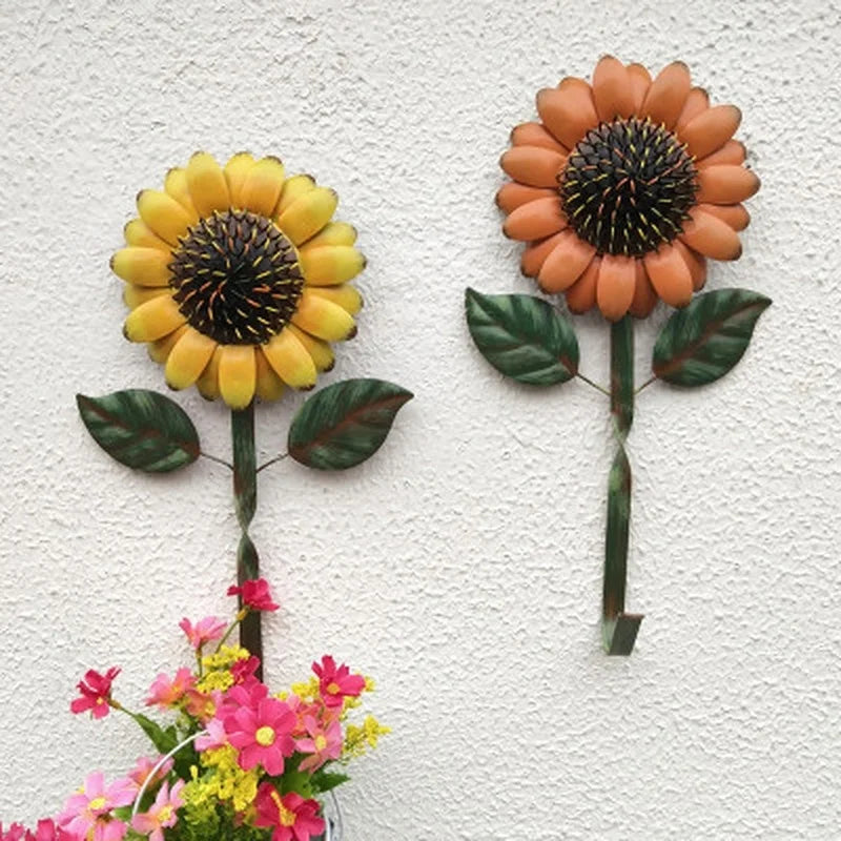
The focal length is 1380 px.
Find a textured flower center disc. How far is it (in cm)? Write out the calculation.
Location: (628, 186)
Opposite edges: (593, 245), (663, 127)
Apparent span = sqrt((663 - 593)^2 + (245 - 127)^2) = 137 px
Physical span ≈ 7.0 cm
Distance from the camera = focal length * physical span / apparent span = 1380 * 7.0 / 137 = 70.5 cm
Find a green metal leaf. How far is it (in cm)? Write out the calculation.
Location: (141, 429)
Opposite edges: (76, 404), (199, 451)
Apparent span = sqrt((199 - 76)^2 + (451 - 404)^2) = 132 px
Physical span ≈ 7.0 cm
Distance from the camera = focal length * physical span / apparent span = 1380 * 7.0 / 132 = 73.2 cm
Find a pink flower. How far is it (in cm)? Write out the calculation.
Location: (261, 734)
Opposite edges: (239, 686), (279, 773)
Apparent span = sqrt((279 - 239)^2 + (773 - 686)^2) = 96 px
Physical span ≈ 4.5 cm
Distance from the camera = focal length * physical span / apparent span = 1380 * 4.5 / 96 = 64.7 cm
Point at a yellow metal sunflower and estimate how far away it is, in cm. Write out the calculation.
Location: (240, 278)
Opposite edges: (183, 168), (294, 387)
Apparent span = sqrt((294 - 183)^2 + (387 - 168)^2) = 246 px
Physical span ≈ 12.6 cm
Distance from the camera = focal length * physical span / apparent span = 1380 * 12.6 / 246 = 70.7 cm
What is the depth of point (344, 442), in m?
0.730
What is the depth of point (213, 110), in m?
0.726
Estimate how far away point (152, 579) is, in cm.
75.2
